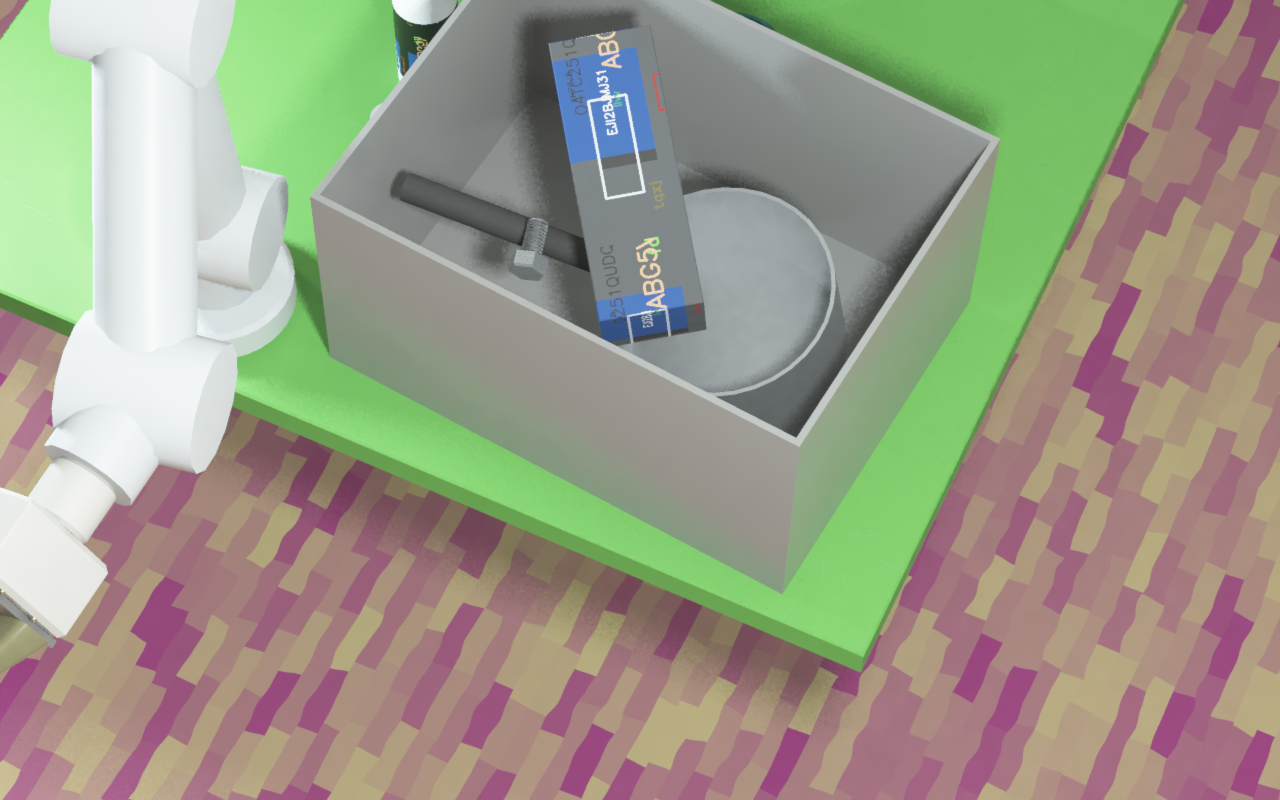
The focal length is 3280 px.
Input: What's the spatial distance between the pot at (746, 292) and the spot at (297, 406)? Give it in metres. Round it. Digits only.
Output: 0.4
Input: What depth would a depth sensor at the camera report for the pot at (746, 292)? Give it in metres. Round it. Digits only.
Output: 2.5
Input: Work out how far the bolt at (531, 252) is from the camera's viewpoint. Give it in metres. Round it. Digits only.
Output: 2.4
